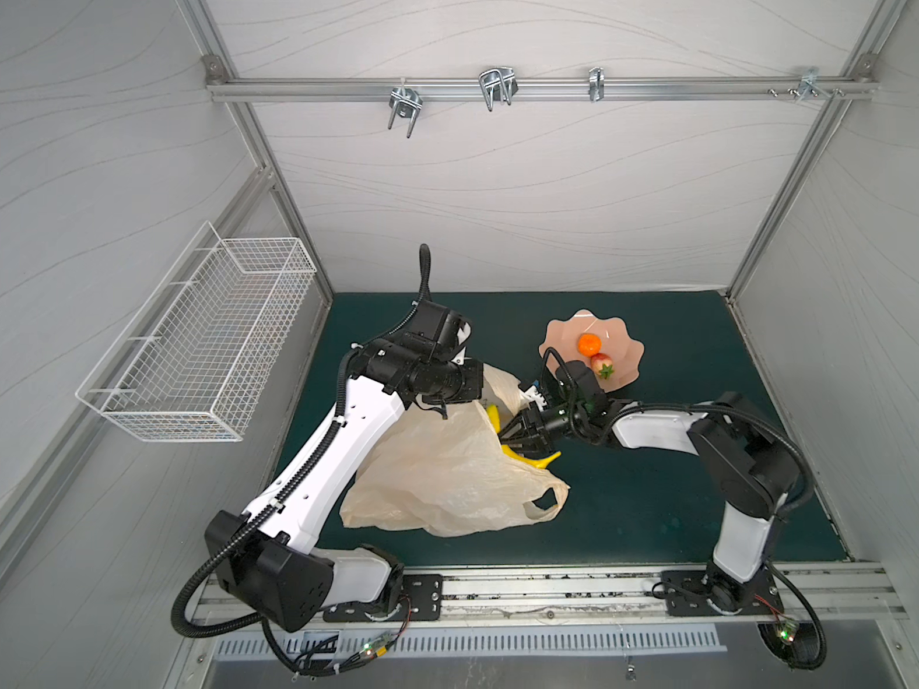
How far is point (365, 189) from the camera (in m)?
1.02
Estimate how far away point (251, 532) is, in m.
0.39
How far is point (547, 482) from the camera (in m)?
0.72
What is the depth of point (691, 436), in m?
0.53
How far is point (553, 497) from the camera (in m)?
0.75
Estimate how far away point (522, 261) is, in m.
1.20
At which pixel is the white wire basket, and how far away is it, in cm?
(214, 332), 73.6 cm
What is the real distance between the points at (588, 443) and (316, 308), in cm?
91.3
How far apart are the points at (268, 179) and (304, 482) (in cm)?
80.3
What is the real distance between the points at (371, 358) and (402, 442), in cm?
32.7
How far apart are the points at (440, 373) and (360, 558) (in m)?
0.28
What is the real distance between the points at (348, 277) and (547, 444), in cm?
79.8
